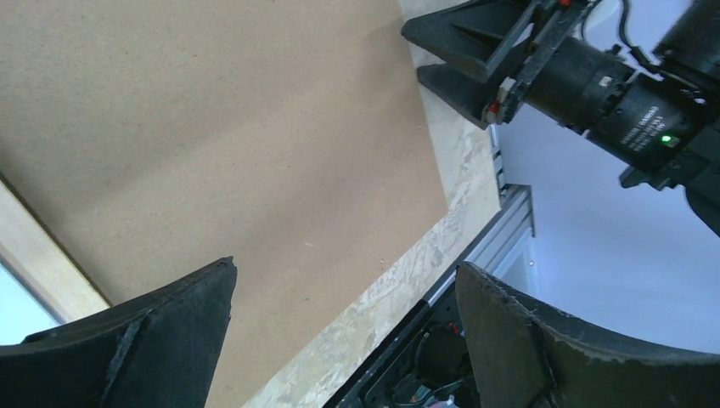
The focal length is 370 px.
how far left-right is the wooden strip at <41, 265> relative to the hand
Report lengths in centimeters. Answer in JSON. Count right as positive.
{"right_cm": -16.0}
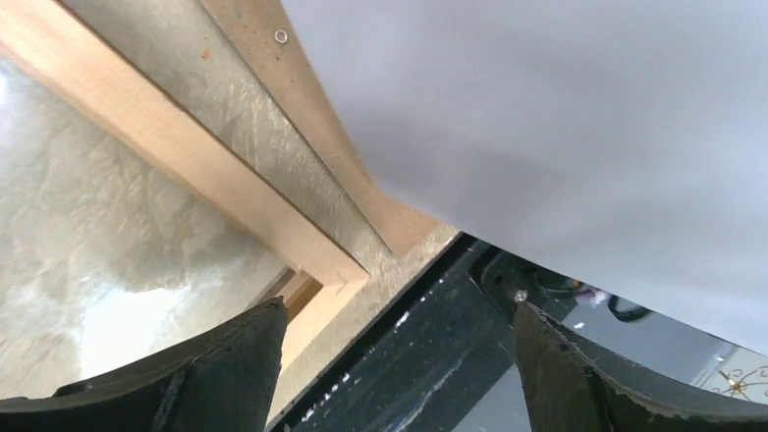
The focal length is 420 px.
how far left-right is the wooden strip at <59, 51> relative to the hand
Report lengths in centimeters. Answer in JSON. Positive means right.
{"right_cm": -8.3}
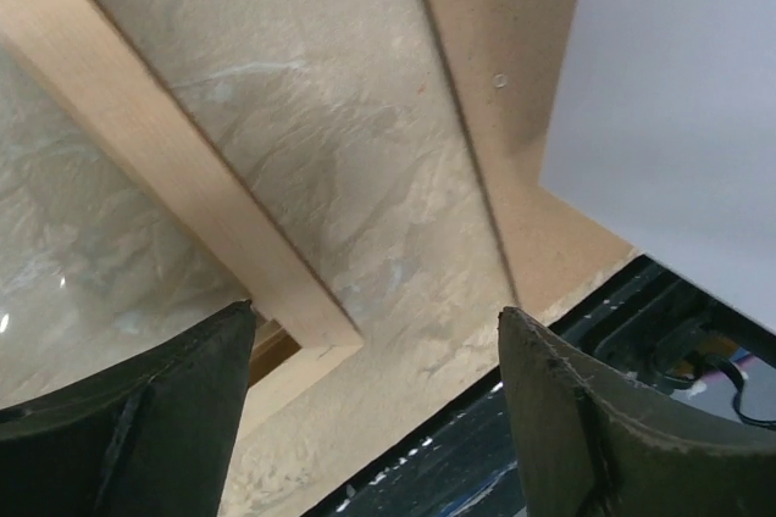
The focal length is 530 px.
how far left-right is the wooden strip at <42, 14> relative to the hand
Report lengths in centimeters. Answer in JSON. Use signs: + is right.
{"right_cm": -6.0}
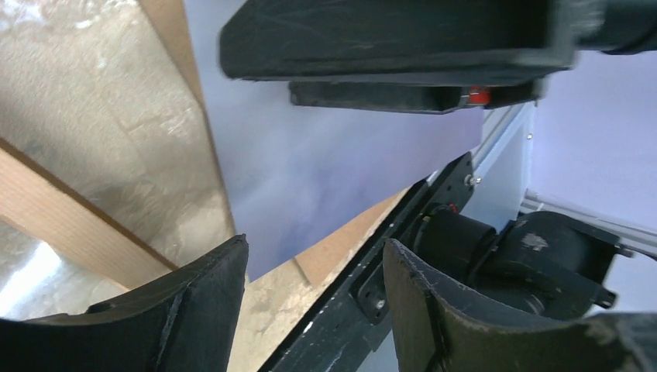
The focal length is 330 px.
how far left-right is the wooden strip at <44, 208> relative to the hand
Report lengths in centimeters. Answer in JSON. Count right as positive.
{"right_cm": -8.5}
